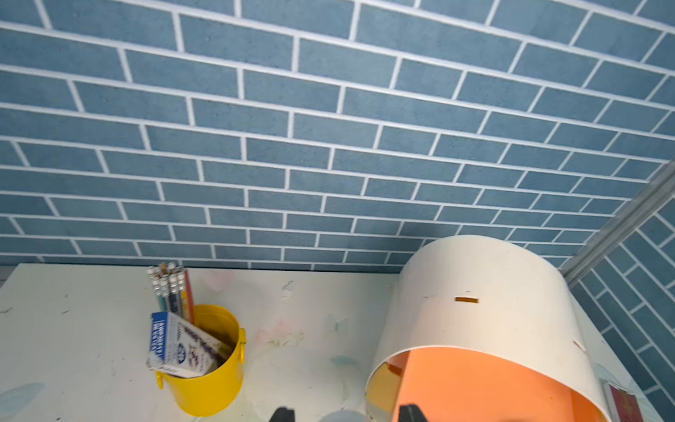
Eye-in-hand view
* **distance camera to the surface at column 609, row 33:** 40.8 centimetres
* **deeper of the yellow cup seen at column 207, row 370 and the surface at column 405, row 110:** the surface at column 405, row 110
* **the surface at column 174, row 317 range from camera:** 29.6 centimetres
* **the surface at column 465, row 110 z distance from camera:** 44.6 centimetres
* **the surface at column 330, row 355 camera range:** 47.9 centimetres
